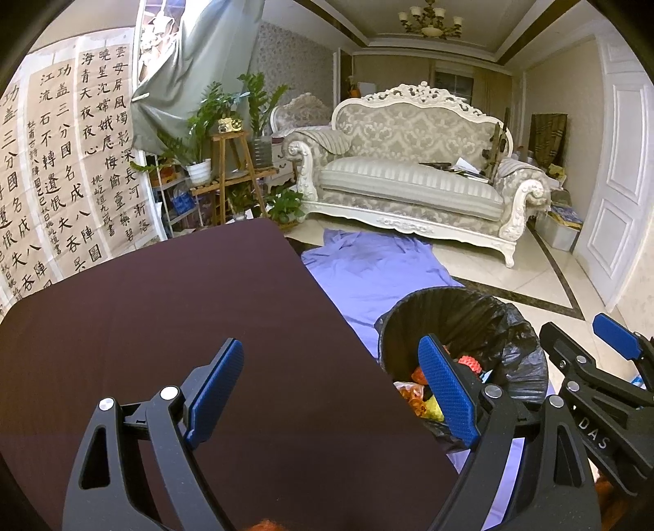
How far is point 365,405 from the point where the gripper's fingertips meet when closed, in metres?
0.083

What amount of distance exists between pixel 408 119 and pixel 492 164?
78.8 centimetres

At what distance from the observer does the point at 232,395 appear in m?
0.175

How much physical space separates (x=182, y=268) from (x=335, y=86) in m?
4.984

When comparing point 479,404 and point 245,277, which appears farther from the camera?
point 245,277

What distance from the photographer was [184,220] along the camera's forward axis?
1.486 metres

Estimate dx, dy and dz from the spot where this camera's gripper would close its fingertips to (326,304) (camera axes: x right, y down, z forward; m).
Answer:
(-0.004, -0.004, 0.137)

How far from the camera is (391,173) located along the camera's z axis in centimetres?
146.4

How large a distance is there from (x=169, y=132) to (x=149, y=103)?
0.228 metres

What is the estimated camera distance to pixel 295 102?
9.531 ft

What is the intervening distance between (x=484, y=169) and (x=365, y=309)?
4.889 feet

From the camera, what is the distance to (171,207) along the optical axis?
1352 millimetres

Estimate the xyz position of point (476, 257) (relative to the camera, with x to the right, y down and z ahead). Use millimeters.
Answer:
(988, -118, 1491)

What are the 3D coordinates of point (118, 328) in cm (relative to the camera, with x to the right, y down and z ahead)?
(-25.9, 6.5, 22.0)

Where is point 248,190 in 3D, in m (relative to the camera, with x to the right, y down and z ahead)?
(-0.515, -0.535, 1.461)

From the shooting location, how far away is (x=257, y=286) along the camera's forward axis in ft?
0.958

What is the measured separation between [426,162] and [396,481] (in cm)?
211.7

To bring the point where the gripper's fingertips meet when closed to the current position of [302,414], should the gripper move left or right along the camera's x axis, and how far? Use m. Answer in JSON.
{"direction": "left", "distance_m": 0.021}

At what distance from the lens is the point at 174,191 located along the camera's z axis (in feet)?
4.373

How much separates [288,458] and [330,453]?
29 millimetres

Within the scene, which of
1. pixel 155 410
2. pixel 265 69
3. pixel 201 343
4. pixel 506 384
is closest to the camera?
pixel 155 410

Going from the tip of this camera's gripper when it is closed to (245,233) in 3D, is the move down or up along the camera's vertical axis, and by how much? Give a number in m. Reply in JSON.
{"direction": "up", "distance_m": 0.107}

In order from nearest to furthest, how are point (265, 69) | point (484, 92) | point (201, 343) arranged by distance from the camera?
point (201, 343), point (265, 69), point (484, 92)

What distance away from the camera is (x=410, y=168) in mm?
1472

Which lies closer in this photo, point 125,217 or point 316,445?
point 316,445

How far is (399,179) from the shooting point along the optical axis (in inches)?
56.76

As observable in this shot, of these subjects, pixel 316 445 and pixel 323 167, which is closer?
pixel 316 445
